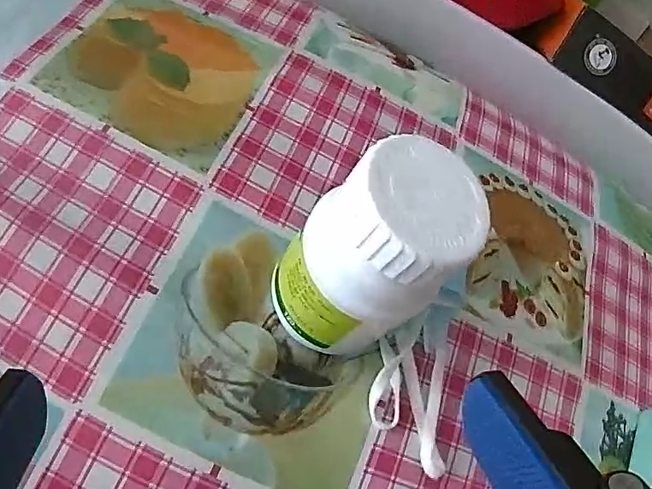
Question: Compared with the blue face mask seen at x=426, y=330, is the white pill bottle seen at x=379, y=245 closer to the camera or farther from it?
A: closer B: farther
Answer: A

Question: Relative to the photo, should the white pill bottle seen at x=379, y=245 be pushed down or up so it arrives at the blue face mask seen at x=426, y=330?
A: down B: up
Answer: A

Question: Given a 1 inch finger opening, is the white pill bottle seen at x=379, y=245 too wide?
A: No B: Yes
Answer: B

